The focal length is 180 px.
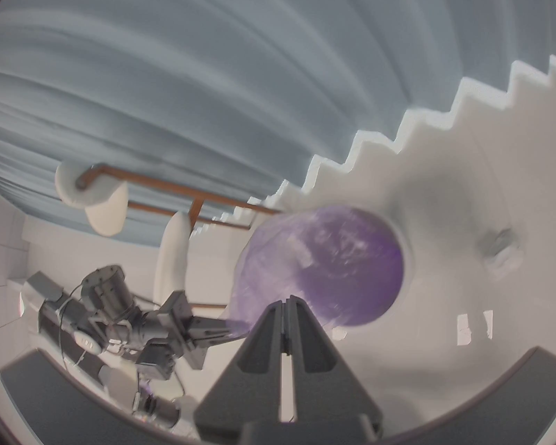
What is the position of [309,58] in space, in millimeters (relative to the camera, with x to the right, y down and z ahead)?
(63, -340, 282)

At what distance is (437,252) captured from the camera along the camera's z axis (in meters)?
0.34

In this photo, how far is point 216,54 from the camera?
25.7 cm

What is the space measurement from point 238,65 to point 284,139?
315 mm

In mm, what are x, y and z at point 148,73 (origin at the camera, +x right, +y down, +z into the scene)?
(-333, -364, 303)

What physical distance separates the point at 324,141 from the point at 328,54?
10.29 inches

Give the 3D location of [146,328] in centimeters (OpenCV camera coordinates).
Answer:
(-17.0, 13.7, 18.3)

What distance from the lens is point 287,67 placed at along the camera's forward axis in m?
0.33

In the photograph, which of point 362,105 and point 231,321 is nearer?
point 231,321

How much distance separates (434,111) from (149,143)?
86.5 centimetres

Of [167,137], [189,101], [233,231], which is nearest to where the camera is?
[189,101]

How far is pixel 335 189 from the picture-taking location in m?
0.61

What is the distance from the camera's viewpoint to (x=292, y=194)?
0.77m

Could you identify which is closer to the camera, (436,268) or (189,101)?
(436,268)

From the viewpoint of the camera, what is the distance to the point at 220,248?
1223 mm

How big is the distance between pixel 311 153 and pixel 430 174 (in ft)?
1.39

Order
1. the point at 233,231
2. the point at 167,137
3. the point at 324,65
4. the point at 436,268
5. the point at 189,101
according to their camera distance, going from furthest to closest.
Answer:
1. the point at 233,231
2. the point at 167,137
3. the point at 189,101
4. the point at 436,268
5. the point at 324,65

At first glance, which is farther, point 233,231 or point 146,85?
point 233,231

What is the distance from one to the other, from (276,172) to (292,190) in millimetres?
172

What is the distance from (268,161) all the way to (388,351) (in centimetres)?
67.9

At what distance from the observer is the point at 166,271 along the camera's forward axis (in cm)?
41.8

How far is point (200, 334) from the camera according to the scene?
0.19 metres

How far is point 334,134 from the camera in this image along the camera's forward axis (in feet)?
1.60
